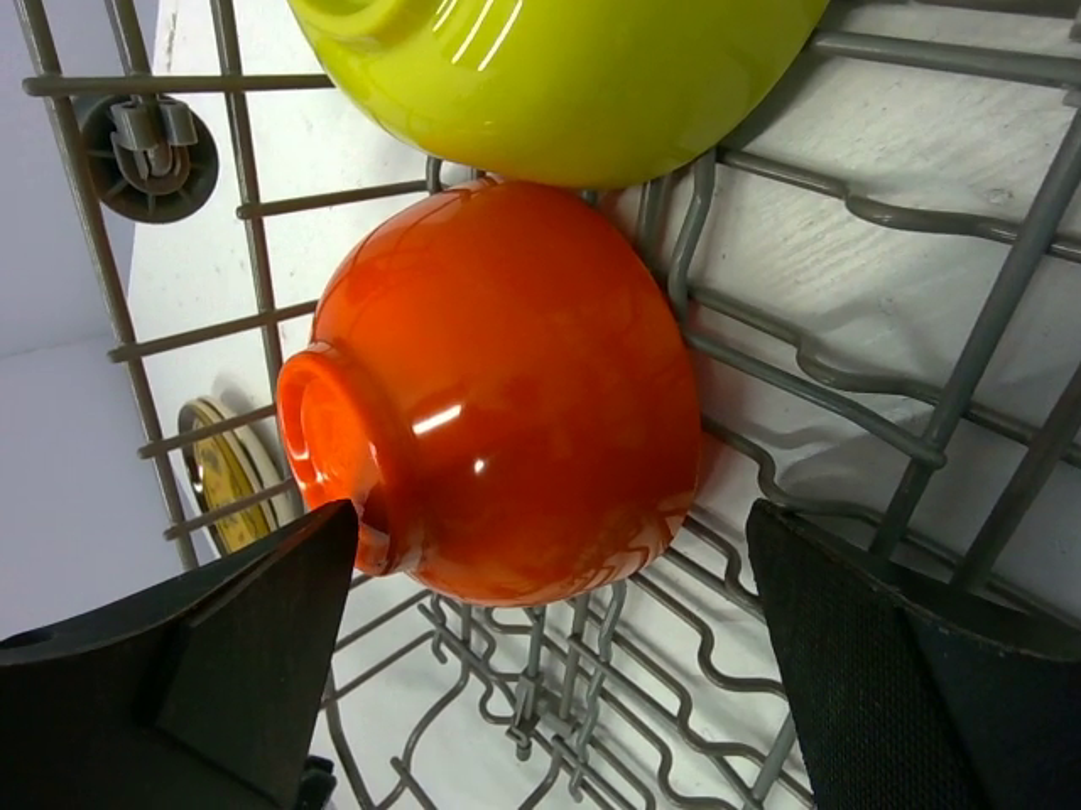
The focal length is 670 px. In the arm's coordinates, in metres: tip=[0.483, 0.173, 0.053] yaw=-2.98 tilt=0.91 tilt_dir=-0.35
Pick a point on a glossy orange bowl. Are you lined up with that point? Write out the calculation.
Glossy orange bowl: pixel (490, 388)
Going straight down, the gripper lands at: (547, 495)
Gap right in the image: about 0.003 m
Gap up in the image: about 0.033 m
Image right, in the arm's axes = (cos(yaw), sin(yaw)) = (cos(-2.98), sin(-2.98)) = (-0.987, -0.161)
Image up, in the arm's axes = (-sin(yaw), cos(yaw)) = (0.161, -0.987)
Move = gap right * image right + gap up * image up = 0.003 * (-0.987, -0.161) + 0.033 * (0.161, -0.987) = (0.002, -0.033) m
New position = tip + move = (0.483, 0.173) + (0.002, -0.033) = (0.485, 0.140) m
Distance to move = sqrt(0.002^2 + (-0.033)^2) = 0.033 m
Lined up (within 0.02 m)? 0.033 >= 0.02, so no
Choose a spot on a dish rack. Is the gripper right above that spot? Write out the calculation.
Dish rack: pixel (617, 721)
Going straight down, the gripper lands at: (547, 495)
Gap right in the image: about -0.005 m, ignoring height (the point only appears right of the landing spot because of the viewpoint)
Gap up in the image: about -0.112 m
Image right, in the arm's axes = (cos(yaw), sin(yaw)) = (cos(-2.98), sin(-2.98)) = (-0.987, -0.161)
Image up, in the arm's axes = (-sin(yaw), cos(yaw)) = (0.161, -0.987)
Move = gap right * image right + gap up * image up = -0.005 * (-0.987, -0.161) + (-0.112) * (0.161, -0.987) = (-0.013, 0.111) m
New position = tip + move = (0.483, 0.173) + (-0.013, 0.111) = (0.470, 0.284) m
Distance to move = sqrt((-0.013)^2 + 0.111^2) = 0.112 m
Lined up (within 0.02 m)? 0.112 >= 0.02, so no
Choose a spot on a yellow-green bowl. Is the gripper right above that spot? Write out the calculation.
Yellow-green bowl: pixel (586, 93)
Going straight down, the gripper lands at: (547, 495)
Gap right in the image: about 0.017 m
Gap up in the image: about 0.081 m
Image right, in the arm's axes = (cos(yaw), sin(yaw)) = (cos(-2.98), sin(-2.98)) = (-0.987, -0.161)
Image up, in the arm's axes = (-sin(yaw), cos(yaw)) = (0.161, -0.987)
Move = gap right * image right + gap up * image up = 0.017 * (-0.987, -0.161) + 0.081 * (0.161, -0.987) = (-0.004, -0.083) m
New position = tip + move = (0.483, 0.173) + (-0.004, -0.083) = (0.479, 0.090) m
Distance to move = sqrt((-0.004)^2 + (-0.083)^2) = 0.083 m
Lined up (within 0.02 m)? 0.083 >= 0.02, so no
